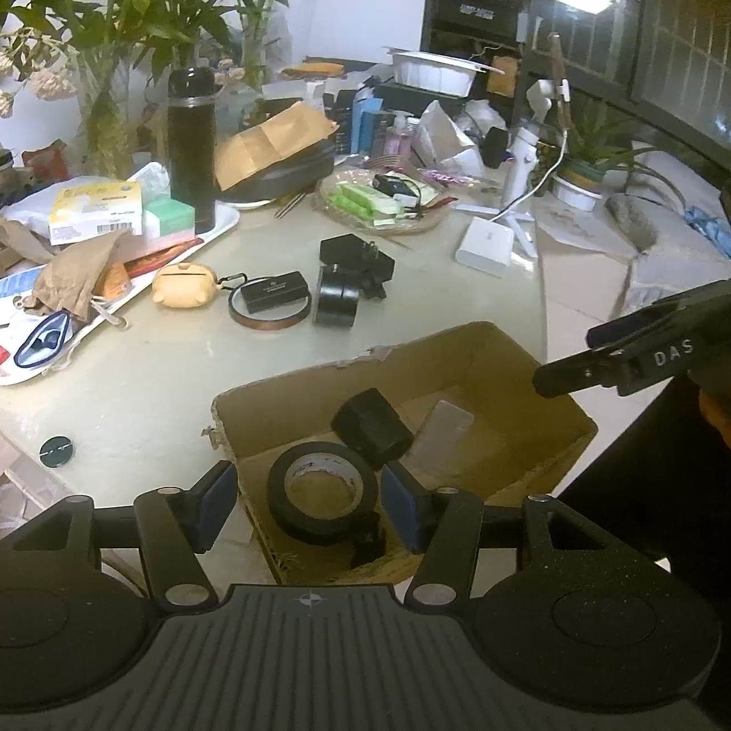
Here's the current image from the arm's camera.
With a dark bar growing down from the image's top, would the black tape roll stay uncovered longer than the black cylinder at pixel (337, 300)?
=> yes
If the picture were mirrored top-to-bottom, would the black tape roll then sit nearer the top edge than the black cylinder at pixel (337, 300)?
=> yes
